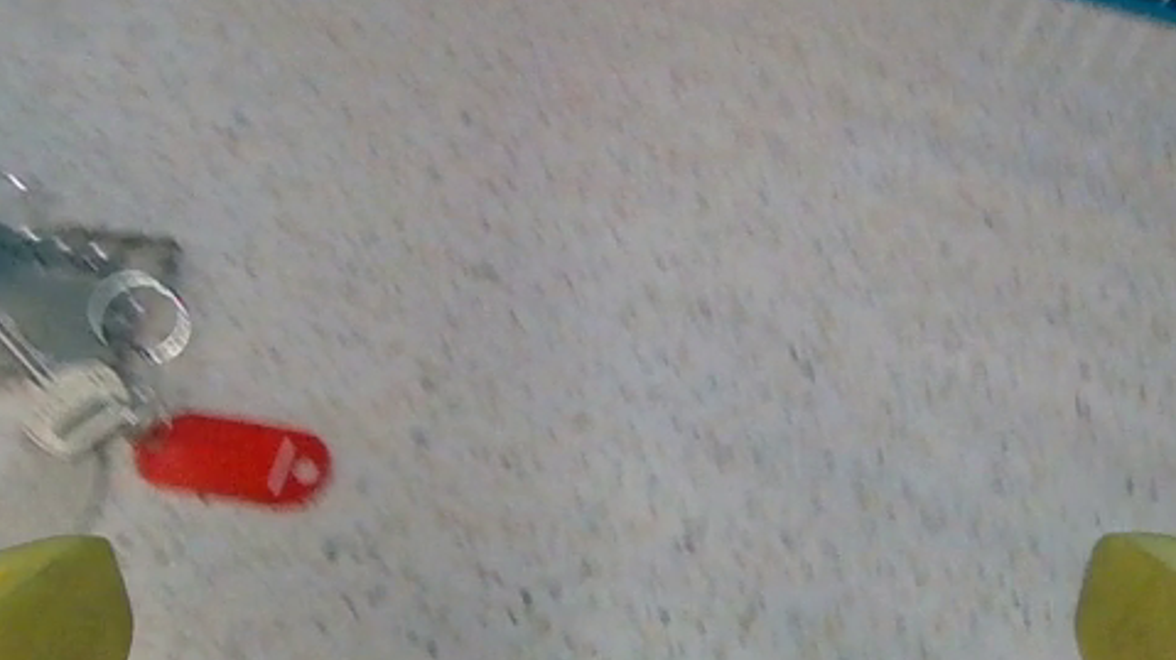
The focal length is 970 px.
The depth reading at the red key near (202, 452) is 242 millimeters.
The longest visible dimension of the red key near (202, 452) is 49 millimeters.
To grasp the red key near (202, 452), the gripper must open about 20 millimeters.
